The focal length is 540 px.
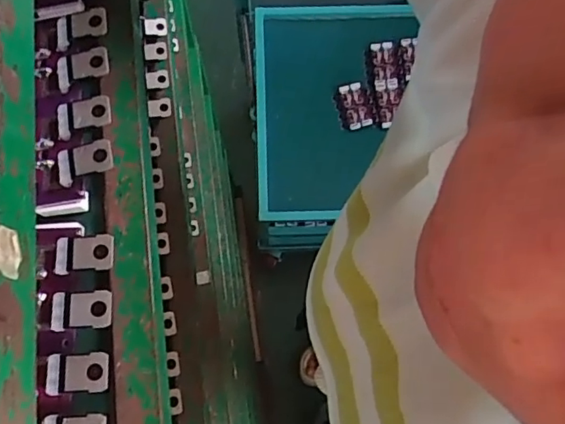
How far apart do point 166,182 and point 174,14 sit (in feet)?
0.936

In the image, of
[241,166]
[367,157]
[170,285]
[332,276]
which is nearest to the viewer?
[332,276]

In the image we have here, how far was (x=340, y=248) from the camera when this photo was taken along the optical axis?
0.330 m

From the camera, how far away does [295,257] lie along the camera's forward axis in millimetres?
1386

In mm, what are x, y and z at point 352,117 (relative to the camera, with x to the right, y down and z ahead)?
(159, -214, 1215)

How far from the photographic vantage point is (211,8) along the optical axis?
1606 mm

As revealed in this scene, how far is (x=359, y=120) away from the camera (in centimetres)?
121.4

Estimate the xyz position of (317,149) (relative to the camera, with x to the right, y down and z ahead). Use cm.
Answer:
(7.8, -14.1, 120.5)

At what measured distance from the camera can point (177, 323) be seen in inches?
14.54

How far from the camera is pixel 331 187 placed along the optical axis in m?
1.171

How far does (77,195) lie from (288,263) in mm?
1147

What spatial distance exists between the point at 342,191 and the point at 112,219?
94.3cm

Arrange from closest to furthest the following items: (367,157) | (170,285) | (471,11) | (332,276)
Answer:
(471,11)
(332,276)
(170,285)
(367,157)

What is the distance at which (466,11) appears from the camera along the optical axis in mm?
212

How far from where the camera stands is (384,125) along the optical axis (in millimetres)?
1212

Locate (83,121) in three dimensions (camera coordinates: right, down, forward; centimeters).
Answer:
(-9.3, -4.2, 24.8)

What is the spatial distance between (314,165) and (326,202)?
0.091 metres

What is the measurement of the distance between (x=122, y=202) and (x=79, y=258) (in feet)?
0.113

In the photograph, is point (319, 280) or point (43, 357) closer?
point (43, 357)

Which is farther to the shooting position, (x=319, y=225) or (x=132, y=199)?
(x=319, y=225)

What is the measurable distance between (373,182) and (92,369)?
0.567 ft

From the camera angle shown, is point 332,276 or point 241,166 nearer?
point 332,276

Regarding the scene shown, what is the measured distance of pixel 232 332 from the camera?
1024 mm
